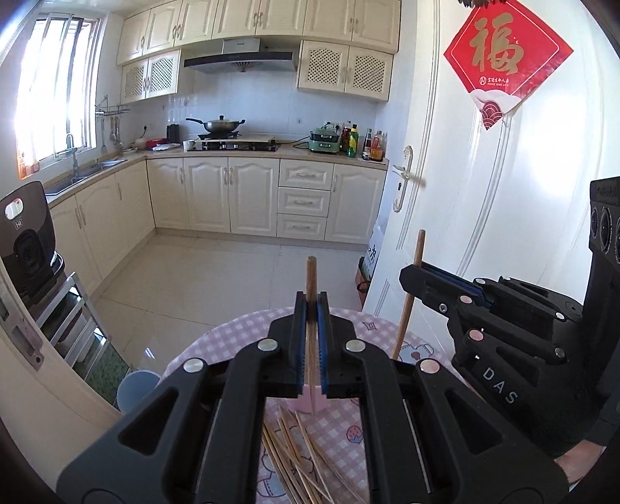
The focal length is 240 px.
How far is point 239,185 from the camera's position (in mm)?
1769

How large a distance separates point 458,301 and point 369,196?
179.5cm

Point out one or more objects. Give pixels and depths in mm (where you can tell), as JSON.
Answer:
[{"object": "white door", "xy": [464, 194], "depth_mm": 504}, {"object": "wooden chopstick", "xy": [311, 271]}, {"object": "black appliance", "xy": [23, 240]}]

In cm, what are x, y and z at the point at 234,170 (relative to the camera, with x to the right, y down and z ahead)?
(-59.3, -52.6, 170.7)

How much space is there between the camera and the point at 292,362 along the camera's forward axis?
7.5cm

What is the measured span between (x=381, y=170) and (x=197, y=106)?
1.819 meters

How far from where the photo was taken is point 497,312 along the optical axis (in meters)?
0.115

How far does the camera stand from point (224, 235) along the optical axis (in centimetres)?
199.1

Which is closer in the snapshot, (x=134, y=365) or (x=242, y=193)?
(x=134, y=365)

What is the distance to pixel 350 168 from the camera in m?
1.715

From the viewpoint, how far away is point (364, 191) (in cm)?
180.5

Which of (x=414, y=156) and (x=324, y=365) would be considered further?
(x=414, y=156)

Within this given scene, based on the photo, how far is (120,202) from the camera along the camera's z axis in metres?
1.359

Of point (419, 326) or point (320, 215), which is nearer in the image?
point (419, 326)

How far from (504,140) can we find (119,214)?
2.110 m

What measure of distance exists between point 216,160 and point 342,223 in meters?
1.128

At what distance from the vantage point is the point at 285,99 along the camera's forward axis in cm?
190.5

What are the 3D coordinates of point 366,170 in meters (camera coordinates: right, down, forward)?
(0.409, -0.513, 1.720)
